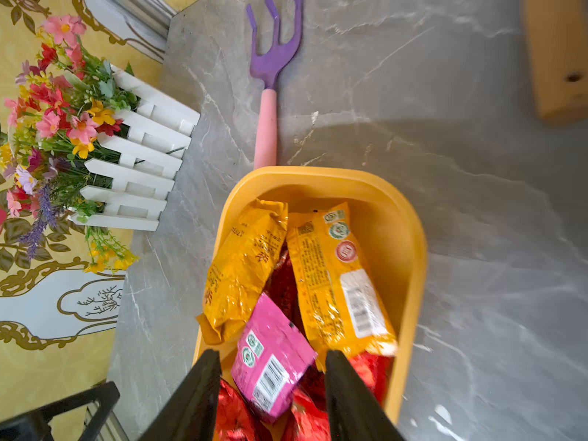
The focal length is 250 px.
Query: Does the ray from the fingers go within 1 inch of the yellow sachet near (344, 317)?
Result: Nope.
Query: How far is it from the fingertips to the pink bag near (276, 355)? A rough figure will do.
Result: My estimate: 3 inches.
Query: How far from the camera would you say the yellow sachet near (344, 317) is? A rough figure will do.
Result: It's 6 inches away.
